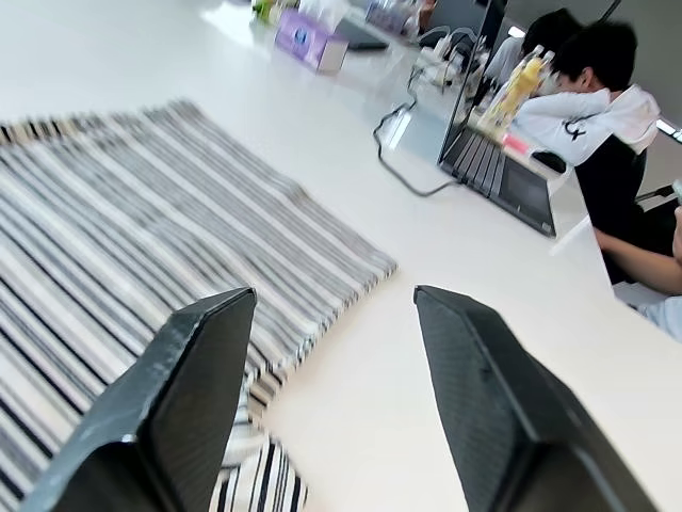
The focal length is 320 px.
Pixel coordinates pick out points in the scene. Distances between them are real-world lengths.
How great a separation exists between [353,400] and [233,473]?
0.09 metres

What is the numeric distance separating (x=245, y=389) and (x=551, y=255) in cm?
55.5

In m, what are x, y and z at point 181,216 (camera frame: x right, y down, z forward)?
(-0.136, -0.050, 0.278)

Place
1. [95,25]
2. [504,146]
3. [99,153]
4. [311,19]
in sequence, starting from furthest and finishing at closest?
[504,146] → [311,19] → [95,25] → [99,153]

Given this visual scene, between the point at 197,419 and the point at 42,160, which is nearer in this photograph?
the point at 197,419

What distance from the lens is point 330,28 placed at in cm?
69.5

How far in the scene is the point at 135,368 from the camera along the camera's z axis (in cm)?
6.2

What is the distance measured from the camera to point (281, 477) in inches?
6.71

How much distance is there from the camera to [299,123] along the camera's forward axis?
0.51m

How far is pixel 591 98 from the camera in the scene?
112.0cm

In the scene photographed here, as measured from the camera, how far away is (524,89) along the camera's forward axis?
890 millimetres

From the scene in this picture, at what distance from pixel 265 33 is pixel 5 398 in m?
0.83

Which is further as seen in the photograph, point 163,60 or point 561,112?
point 561,112

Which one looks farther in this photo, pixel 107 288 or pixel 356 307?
pixel 356 307

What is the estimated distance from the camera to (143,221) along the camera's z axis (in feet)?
0.85

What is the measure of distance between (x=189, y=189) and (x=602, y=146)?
55.27 inches

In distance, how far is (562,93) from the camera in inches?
46.91

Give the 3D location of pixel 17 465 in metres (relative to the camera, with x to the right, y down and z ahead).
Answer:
(-0.147, 0.087, 0.143)

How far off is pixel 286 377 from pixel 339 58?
773 millimetres

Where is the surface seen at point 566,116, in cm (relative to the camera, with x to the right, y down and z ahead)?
(82.8, -57.5, 118.3)

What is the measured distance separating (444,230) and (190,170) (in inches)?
13.01

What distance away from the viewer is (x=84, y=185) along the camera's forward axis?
0.26m

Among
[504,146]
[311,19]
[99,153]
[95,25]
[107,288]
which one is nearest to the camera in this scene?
[107,288]
